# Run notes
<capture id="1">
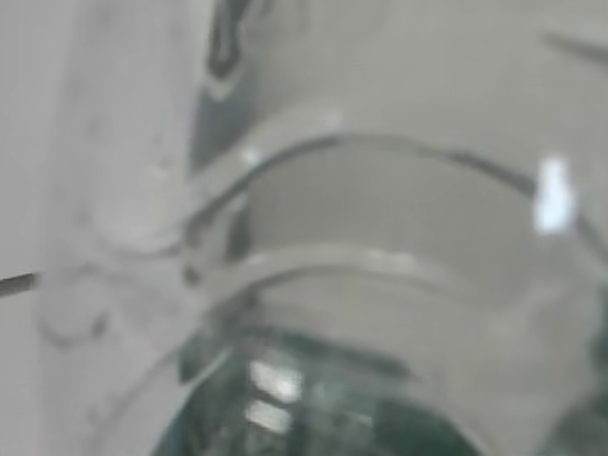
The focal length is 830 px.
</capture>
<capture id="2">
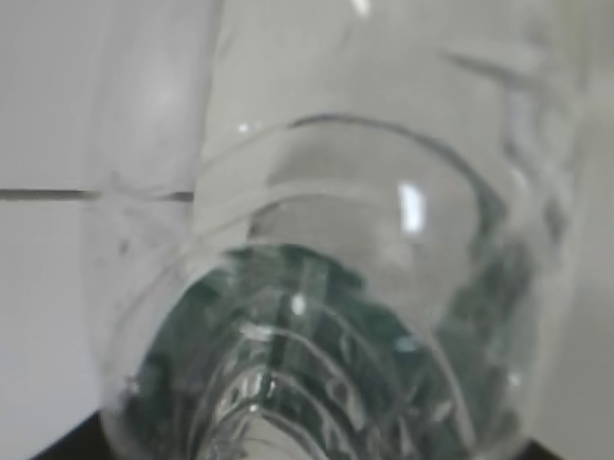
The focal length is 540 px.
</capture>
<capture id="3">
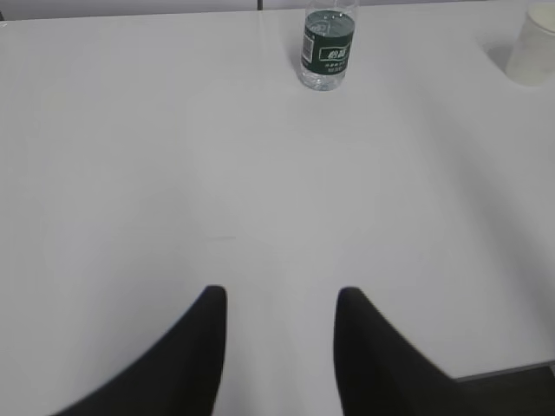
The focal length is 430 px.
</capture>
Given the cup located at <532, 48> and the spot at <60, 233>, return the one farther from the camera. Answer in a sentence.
The cup located at <532, 48> is the farther one.

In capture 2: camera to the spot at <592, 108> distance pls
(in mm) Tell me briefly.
Maybe 221 millimeters.

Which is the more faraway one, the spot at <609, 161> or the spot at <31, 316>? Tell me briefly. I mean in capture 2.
The spot at <31, 316>.

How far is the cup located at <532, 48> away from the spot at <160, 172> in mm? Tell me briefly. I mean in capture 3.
Somewhere around 486 millimeters.

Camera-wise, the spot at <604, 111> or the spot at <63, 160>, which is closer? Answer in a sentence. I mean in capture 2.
It looks like the spot at <604, 111> is nearer.

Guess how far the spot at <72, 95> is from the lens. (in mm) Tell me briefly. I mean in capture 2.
About 352 millimeters.

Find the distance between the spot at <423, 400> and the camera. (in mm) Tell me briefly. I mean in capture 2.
Looks like 95 millimeters.

